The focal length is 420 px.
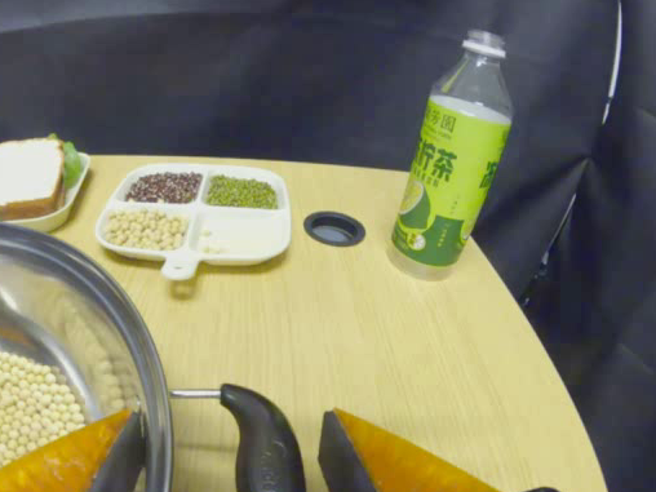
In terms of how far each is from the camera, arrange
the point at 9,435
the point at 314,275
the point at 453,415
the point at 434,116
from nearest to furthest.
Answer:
the point at 9,435
the point at 453,415
the point at 434,116
the point at 314,275

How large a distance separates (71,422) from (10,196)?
24.9 cm

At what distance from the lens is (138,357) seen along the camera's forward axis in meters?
0.135

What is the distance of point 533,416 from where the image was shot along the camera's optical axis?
0.223m

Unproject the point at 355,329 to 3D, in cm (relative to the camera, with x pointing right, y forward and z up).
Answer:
(2.0, 26.8, -6.2)

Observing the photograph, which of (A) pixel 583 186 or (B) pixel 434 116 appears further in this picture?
(A) pixel 583 186

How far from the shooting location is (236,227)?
0.326 m

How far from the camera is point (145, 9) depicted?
0.439 m

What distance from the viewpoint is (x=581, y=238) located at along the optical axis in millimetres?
680

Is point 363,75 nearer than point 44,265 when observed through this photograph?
No

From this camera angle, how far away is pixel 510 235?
0.743 meters

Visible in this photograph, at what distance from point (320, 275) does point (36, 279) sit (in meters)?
0.198

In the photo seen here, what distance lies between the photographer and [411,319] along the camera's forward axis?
0.284m

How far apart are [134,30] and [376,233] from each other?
44.6 centimetres

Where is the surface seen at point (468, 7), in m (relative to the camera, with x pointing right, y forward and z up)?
(0.238, 0.508, 0.404)

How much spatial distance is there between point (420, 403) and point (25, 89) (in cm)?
65.6

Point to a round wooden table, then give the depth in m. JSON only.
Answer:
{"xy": [385, 354], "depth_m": 0.253}

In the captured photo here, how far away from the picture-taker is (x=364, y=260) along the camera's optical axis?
0.335 m
